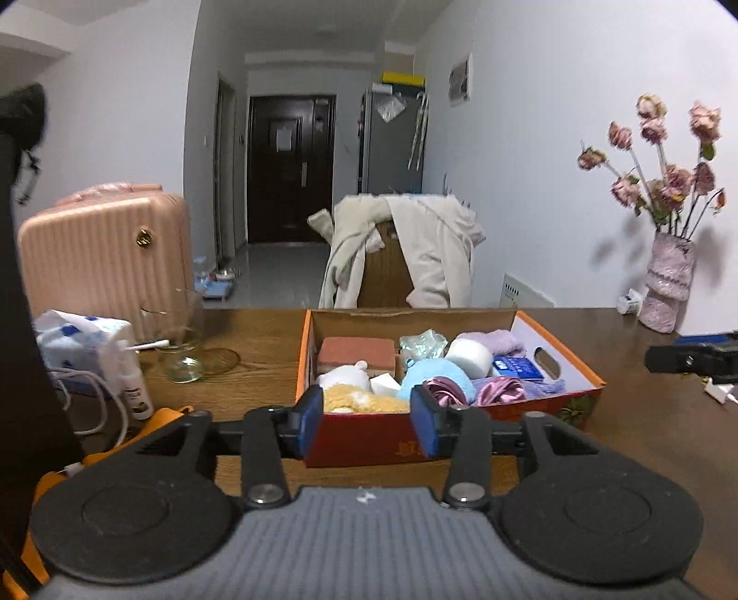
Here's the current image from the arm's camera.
Locate the pink ribbed suitcase with one point.
[106, 258]
From this vantage point, how far off is the blue-dotted tissue pack?
The blue-dotted tissue pack lies at roughly 0.316m from the camera.
Find a dark door and give the pixel.
[290, 168]
Give a pixel on a small white spray bottle, and its distance along the optical axis in metres.
[131, 383], 0.306m
